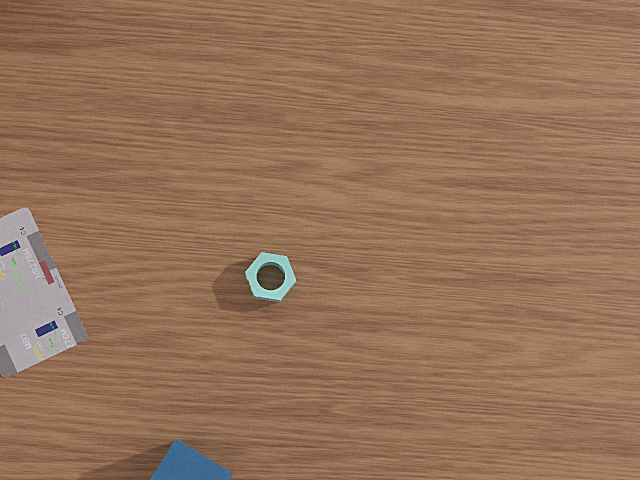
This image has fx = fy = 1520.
Let me know the depth of the card at pixel (x=32, y=298). In m, please. Just the number.
Answer: 0.877
Distance of the nut at pixel (x=277, y=262) from the lens? In m, please. Just the number.
Answer: 0.874
How far back from the lens is the spot at (x=9, y=266)? In m, please. Just the number.
Answer: 0.879
What's the distance from my viewpoint to the spot at (x=2, y=358)? In m, please. Just the number.
Answer: 0.871
The spot at (x=8, y=343) — depth? In m, please. Just the number.
Answer: 0.873
the depth at the spot at (x=49, y=335)? In m, please. Just the number.
Answer: 0.874
